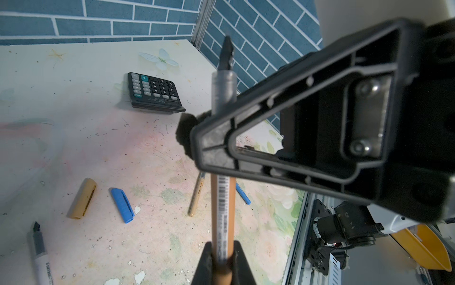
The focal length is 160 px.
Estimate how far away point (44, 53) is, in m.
0.345
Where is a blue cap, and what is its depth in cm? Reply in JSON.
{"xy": [122, 205], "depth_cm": 26.4}
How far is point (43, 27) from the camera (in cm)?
34.2
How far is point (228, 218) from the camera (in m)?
0.077
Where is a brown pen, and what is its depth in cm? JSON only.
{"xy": [223, 209], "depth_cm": 7.6}
